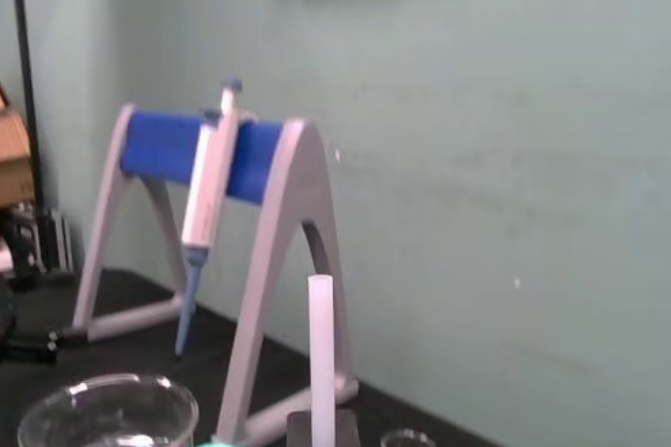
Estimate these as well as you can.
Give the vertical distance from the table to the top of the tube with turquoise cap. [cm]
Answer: 26.8 centimetres.
